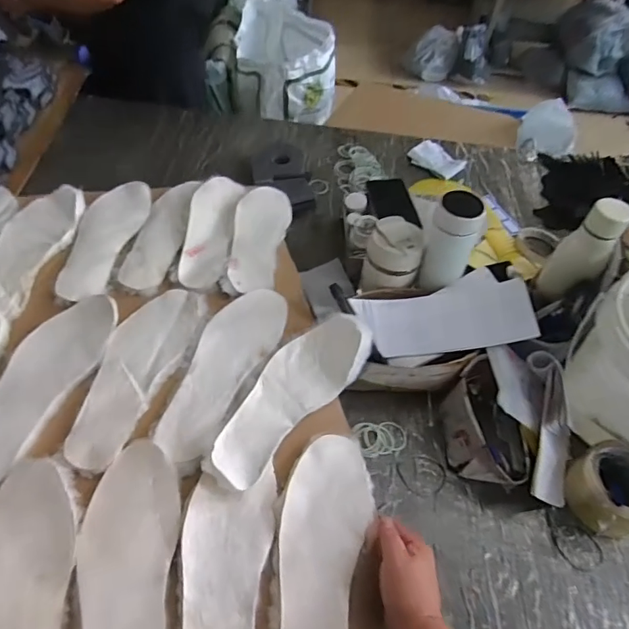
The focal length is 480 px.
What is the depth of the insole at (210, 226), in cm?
80.1
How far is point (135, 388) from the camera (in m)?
0.607
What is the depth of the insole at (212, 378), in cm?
63.3
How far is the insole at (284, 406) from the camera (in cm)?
59.7
